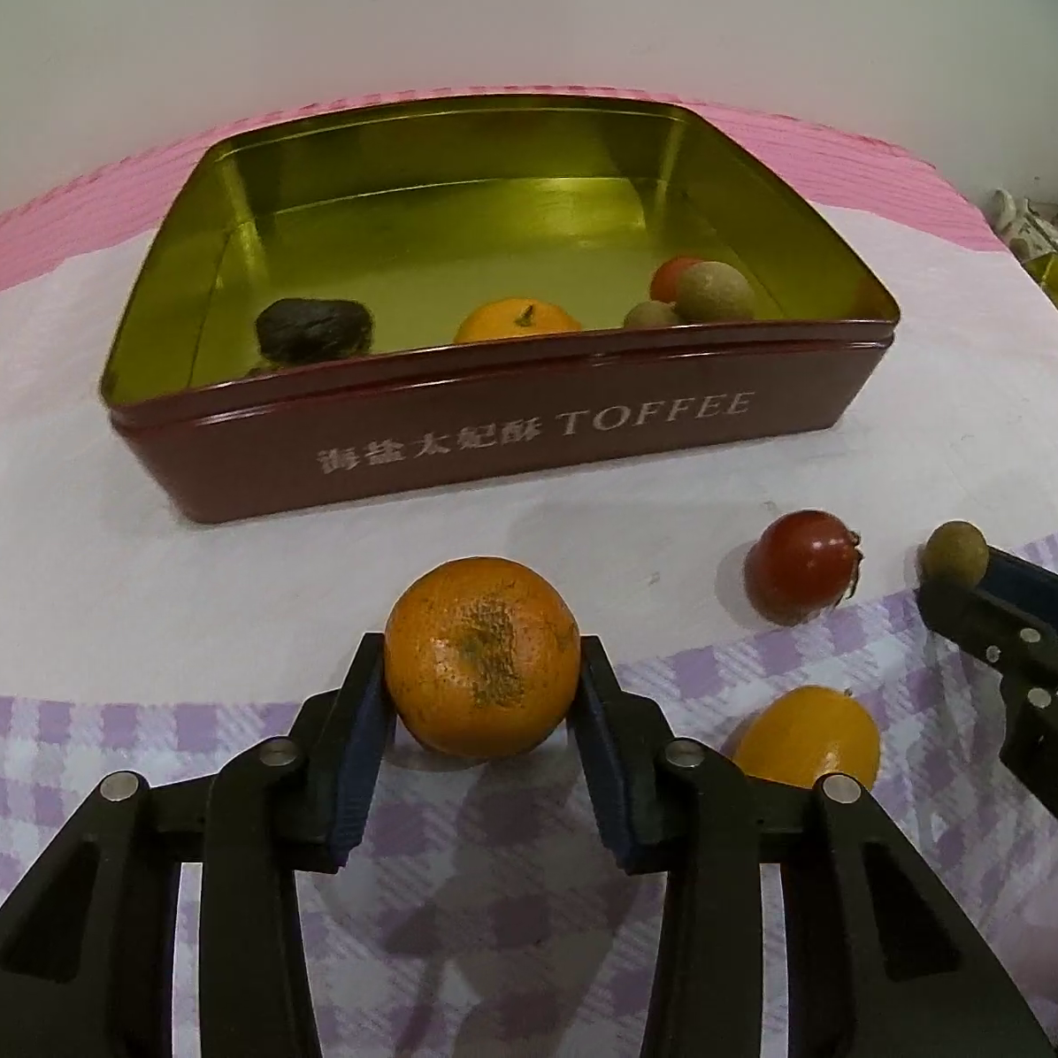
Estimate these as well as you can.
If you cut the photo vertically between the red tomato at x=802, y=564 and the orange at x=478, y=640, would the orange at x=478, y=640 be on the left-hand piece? yes
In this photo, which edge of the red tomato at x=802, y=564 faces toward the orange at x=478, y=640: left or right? left
